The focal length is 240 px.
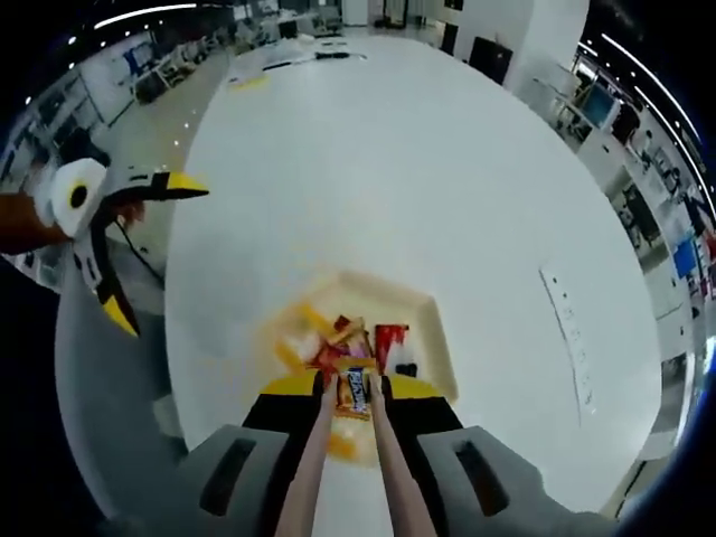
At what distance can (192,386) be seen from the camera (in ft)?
0.744

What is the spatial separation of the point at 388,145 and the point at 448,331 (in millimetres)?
341

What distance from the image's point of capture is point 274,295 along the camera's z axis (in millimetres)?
281

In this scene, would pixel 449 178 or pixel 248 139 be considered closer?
pixel 449 178

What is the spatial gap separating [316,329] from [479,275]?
0.228m

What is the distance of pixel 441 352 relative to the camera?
0.232 metres

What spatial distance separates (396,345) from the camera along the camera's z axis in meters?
0.235

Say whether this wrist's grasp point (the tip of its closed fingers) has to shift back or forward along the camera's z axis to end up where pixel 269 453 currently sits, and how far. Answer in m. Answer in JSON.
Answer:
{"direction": "back", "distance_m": 0.079}

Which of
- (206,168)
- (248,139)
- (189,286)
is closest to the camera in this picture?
(189,286)

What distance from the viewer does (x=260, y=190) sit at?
35.1 centimetres

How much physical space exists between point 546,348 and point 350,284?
30.7cm

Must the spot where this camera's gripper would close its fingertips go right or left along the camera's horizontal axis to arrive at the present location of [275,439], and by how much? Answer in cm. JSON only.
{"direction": "left", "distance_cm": 3.5}

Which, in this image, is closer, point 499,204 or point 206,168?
point 499,204

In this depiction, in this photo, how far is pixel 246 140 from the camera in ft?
1.357

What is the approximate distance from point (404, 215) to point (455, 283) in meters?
0.122

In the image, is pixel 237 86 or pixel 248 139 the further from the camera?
pixel 237 86

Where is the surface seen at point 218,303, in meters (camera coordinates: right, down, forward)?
(-0.178, 0.043, 0.273)

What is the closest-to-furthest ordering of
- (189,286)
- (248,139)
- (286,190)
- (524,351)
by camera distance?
(524,351)
(189,286)
(286,190)
(248,139)

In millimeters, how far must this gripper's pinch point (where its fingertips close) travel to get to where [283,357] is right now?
152

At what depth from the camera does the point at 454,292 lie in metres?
0.288

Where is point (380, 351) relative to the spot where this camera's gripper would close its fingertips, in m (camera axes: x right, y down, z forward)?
(0.016, 0.029, 0.108)

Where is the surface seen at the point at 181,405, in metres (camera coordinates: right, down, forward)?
(-0.228, 0.178, 0.213)

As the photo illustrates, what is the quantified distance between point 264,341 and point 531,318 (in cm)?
36.7

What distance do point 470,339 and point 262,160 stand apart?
0.445m

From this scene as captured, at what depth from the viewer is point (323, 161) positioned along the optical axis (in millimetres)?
379

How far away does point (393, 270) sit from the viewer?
29.9 centimetres

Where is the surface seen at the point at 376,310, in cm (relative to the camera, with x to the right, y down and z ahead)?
(2.5, 4.6, 26.9)
